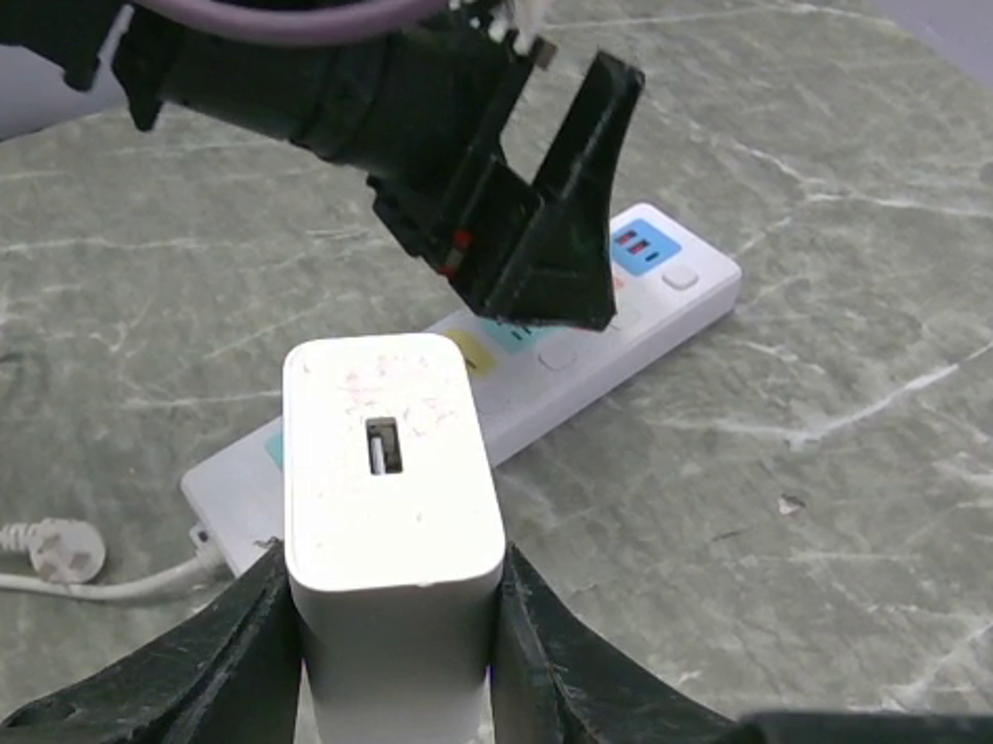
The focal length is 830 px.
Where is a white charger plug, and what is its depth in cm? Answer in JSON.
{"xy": [394, 527], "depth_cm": 11.9}
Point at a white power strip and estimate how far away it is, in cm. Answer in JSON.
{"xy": [533, 376], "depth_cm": 40.6}
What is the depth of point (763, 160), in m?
0.523
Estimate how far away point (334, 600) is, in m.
0.114
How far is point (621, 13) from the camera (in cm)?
63.8
